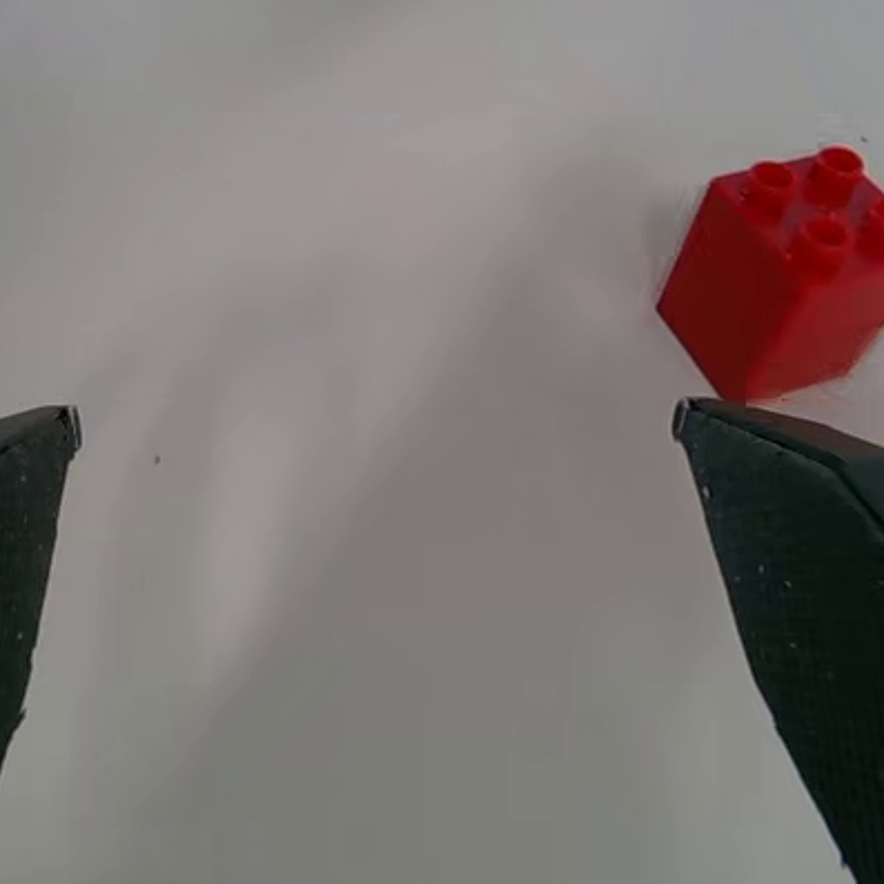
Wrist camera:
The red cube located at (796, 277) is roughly 48 mm across.
